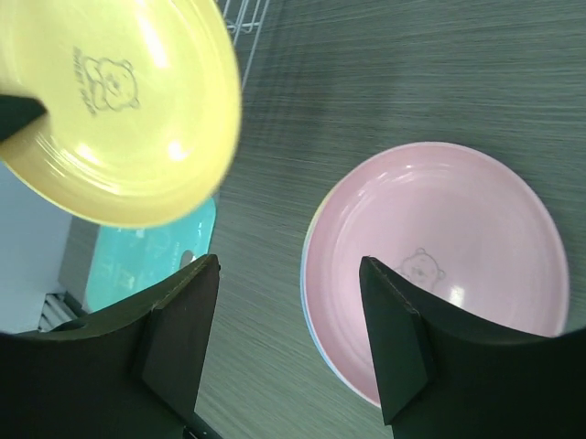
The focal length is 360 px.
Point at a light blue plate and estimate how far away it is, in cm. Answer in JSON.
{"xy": [133, 260], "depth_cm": 56.3}
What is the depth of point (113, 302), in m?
0.585
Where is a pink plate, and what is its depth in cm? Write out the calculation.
Pixel: (440, 210)
Edge pixels: (304, 308), (547, 212)
Span in pixels = sqrt((547 - 304)^2 + (308 - 212)^2) = 261 px
True span: about 19.5 cm
Distance from the camera = focal length * true span / span in pixels = 360 * 19.5 / 261 = 26.9 cm
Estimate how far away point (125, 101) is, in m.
0.236
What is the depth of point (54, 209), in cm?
71.8
